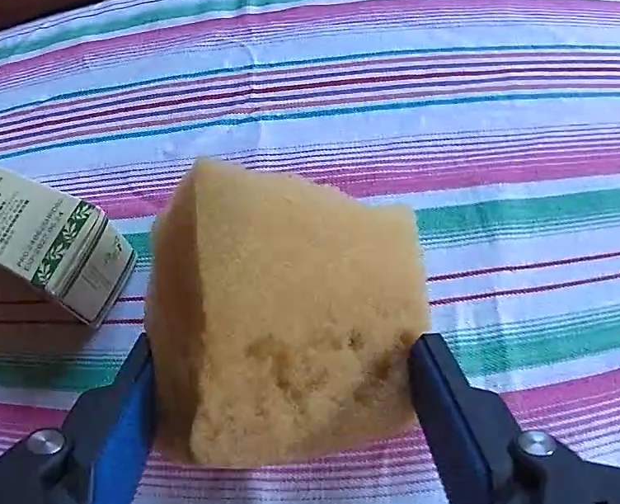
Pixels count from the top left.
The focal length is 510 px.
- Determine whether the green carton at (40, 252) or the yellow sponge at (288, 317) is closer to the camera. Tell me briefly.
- The yellow sponge.
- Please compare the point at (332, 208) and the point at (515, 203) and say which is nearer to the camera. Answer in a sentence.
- That would be the point at (332, 208).
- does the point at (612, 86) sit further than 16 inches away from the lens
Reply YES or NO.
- NO
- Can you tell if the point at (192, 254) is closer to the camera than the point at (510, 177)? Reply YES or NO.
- YES
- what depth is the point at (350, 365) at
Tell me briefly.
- Depth: 4.1 inches.
